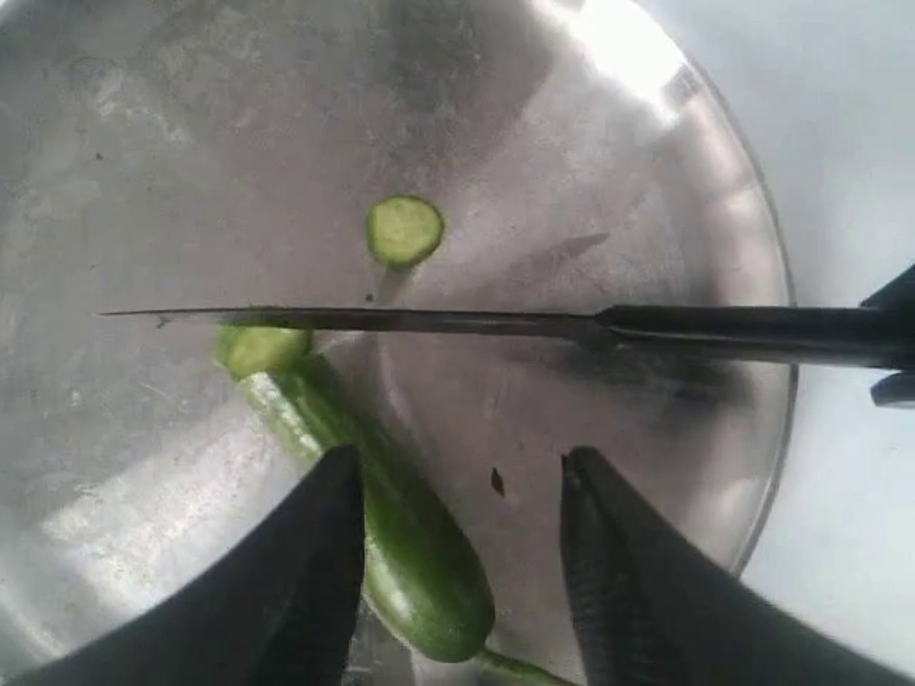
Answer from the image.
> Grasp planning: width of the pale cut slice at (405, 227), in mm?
23 mm
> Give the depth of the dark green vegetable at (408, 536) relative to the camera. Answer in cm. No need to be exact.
17 cm
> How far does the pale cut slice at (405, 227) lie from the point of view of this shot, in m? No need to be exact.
0.21 m
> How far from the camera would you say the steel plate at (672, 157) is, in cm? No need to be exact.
23 cm
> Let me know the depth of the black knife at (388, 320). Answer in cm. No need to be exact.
21 cm
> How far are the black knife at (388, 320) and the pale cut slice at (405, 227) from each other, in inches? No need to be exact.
1 in
